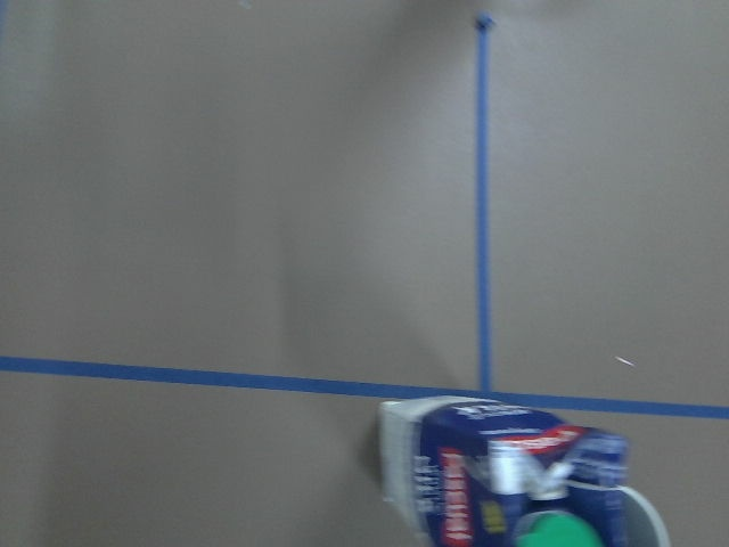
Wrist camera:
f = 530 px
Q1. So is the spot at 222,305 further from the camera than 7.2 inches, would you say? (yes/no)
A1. yes

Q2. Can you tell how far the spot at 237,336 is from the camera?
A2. 16.0 inches

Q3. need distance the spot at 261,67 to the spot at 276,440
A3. 12.1 inches

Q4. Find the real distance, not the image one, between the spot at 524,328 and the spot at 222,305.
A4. 9.7 inches

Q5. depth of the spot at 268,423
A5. 15.7 inches

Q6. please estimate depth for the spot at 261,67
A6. 17.9 inches

